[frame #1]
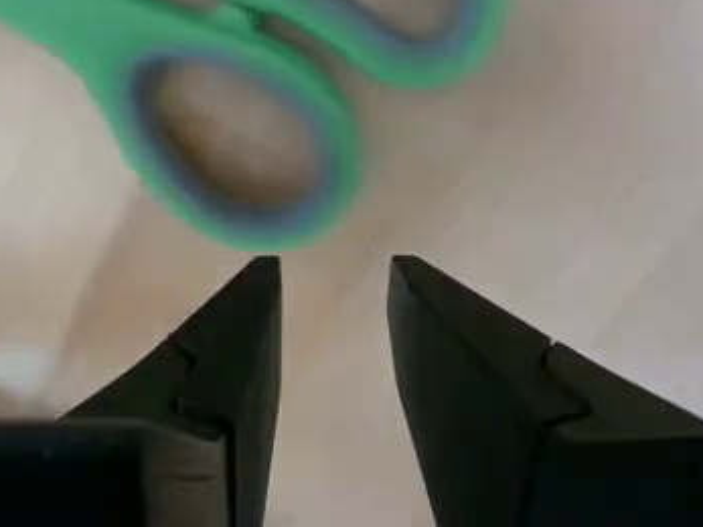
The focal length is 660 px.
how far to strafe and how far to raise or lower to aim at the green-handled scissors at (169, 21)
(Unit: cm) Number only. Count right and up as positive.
-2.6, 4.0
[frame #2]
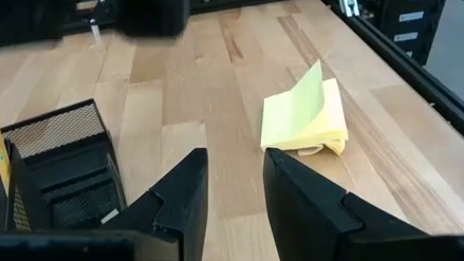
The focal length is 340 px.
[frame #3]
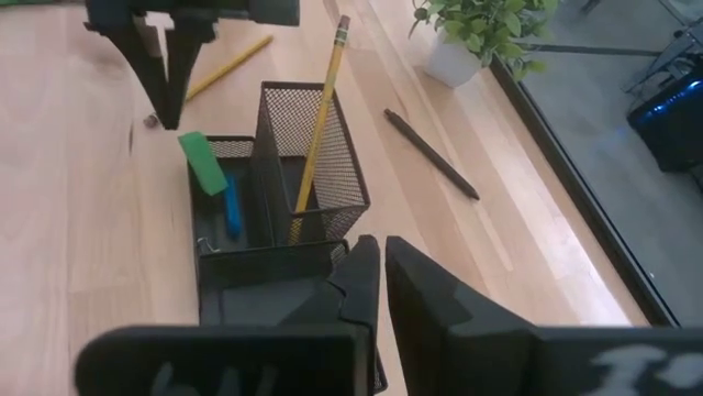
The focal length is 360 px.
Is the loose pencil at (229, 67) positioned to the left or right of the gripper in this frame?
left
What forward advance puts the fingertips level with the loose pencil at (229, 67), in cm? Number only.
29.2
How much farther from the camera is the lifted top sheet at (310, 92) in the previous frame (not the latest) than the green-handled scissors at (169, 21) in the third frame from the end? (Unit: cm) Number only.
20.7
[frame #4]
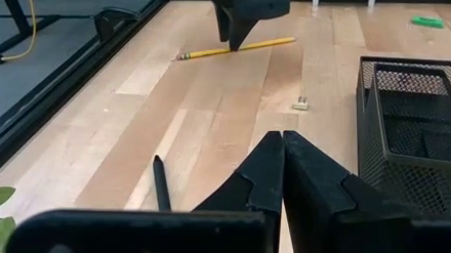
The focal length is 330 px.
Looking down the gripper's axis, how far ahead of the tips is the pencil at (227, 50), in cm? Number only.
40.7
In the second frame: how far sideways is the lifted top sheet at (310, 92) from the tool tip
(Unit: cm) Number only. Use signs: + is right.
9.2
